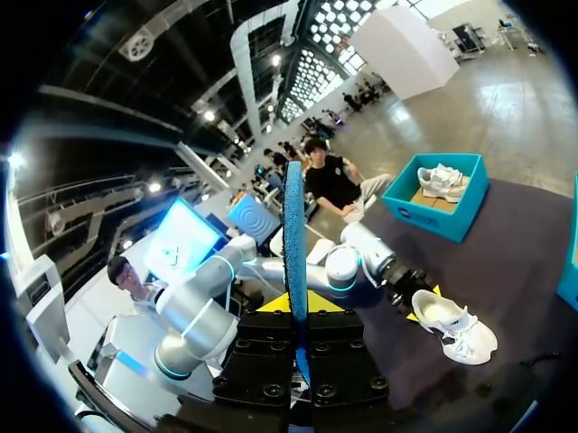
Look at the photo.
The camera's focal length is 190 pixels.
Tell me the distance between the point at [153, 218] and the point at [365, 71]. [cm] It comes to 971.5 cm.
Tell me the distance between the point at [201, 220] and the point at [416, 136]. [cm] It comes to 359.6 cm.
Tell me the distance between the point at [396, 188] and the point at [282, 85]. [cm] It comes to 786.3 cm.
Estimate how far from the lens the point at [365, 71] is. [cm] Around 512.5 cm.
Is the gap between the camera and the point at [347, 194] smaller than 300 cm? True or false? true
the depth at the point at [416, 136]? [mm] Close to 2726 mm.
